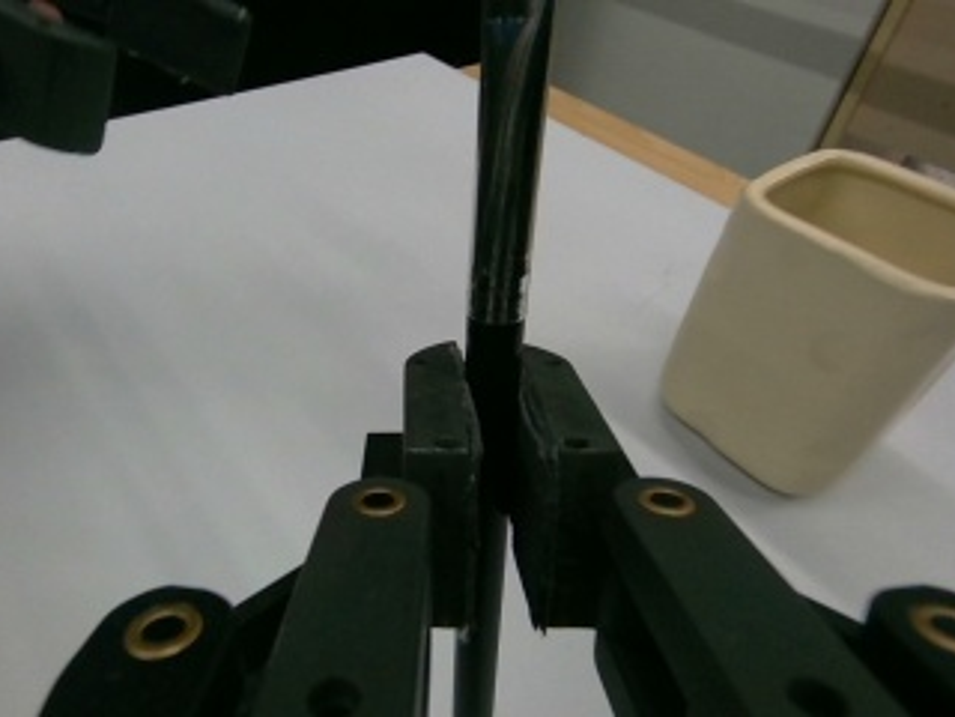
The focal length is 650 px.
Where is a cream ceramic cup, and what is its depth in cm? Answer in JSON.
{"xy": [863, 264], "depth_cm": 19.6}
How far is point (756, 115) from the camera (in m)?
1.370
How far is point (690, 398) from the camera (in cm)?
27.2
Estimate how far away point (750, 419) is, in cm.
25.0
